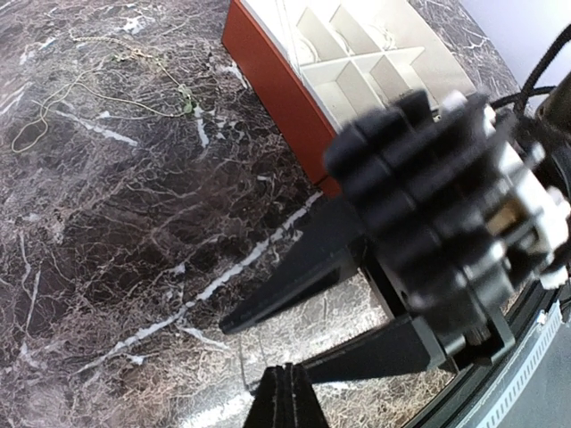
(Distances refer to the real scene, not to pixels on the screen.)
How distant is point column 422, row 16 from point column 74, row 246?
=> 579mm
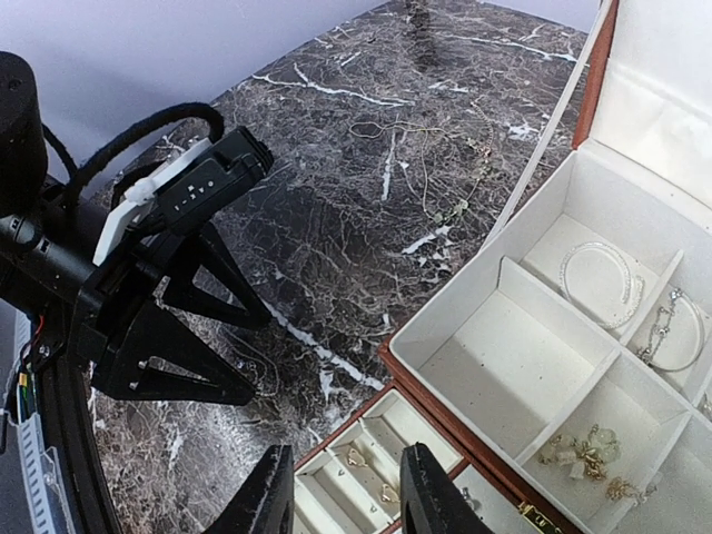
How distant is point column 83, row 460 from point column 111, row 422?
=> 49mm
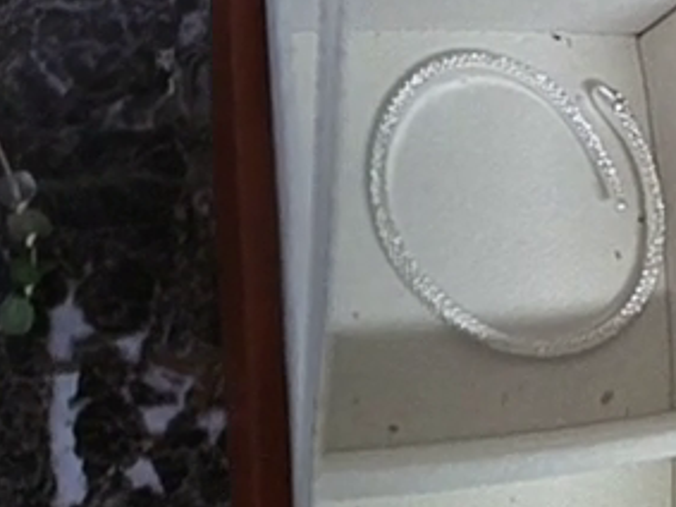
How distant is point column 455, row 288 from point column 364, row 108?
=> 37mm
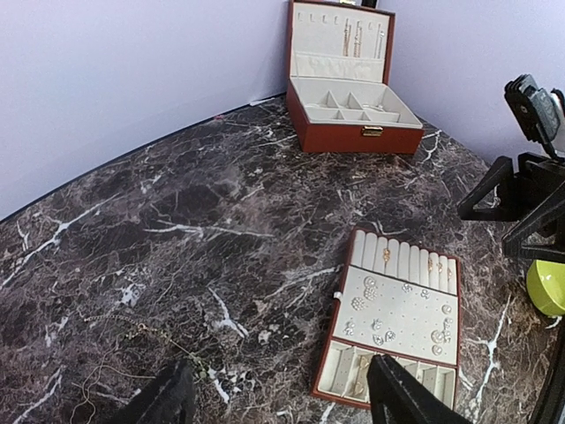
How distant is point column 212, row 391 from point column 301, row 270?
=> 172mm
